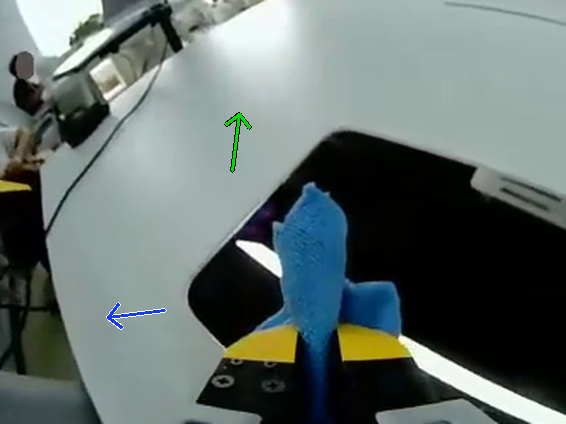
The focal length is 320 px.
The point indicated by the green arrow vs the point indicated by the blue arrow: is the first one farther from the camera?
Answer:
yes
